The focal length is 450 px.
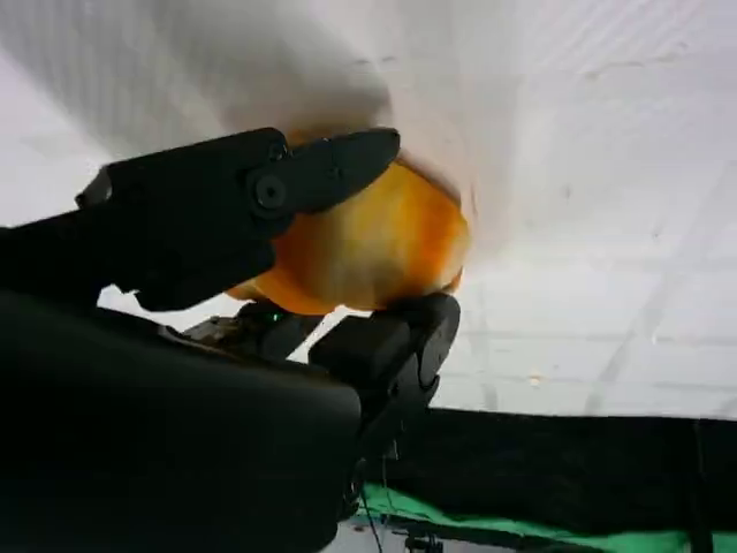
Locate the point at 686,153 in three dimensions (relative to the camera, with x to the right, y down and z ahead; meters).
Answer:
(0.099, -0.040, 0.138)

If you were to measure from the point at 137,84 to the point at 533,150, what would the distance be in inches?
5.46

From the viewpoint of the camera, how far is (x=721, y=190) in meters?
0.15

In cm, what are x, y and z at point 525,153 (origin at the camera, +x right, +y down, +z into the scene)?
(5.2, -4.3, 15.0)

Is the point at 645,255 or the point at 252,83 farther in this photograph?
the point at 645,255

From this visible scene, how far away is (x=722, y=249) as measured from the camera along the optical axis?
0.17 metres

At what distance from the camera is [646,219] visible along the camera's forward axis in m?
0.16

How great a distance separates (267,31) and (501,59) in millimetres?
68

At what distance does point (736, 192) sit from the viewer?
0.480 ft

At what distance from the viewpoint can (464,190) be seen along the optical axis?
169mm

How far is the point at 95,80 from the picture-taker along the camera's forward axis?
0.523 feet

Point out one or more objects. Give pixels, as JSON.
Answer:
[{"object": "bread", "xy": [374, 248]}]

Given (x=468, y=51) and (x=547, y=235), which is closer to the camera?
(x=468, y=51)

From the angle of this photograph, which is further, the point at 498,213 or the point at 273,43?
the point at 498,213

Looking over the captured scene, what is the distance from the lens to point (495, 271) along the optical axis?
21.0cm

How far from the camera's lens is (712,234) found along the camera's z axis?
16.3 cm

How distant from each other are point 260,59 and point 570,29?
89mm

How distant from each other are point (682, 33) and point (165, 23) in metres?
0.14
